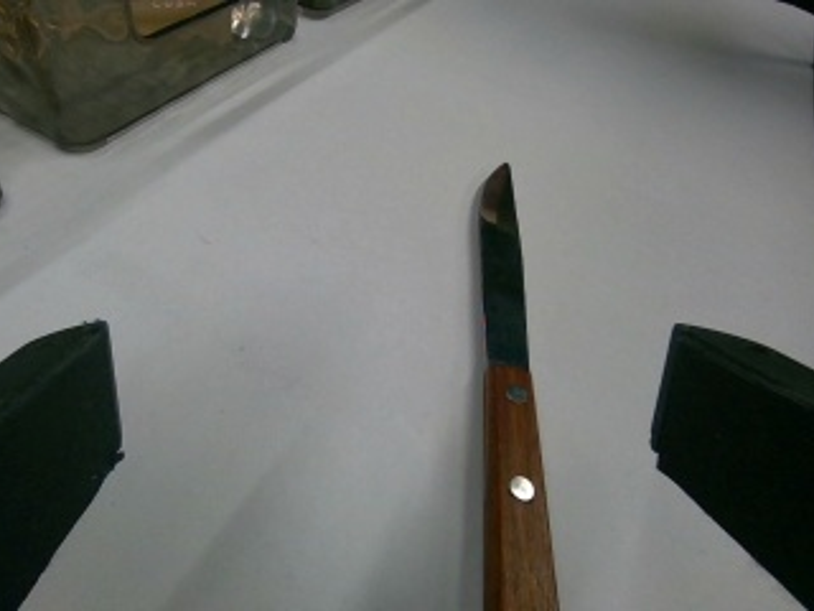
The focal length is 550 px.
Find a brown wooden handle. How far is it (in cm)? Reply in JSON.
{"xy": [520, 579], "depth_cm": 11.5}
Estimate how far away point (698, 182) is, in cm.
25.2
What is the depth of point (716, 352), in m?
0.074
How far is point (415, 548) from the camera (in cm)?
13.0
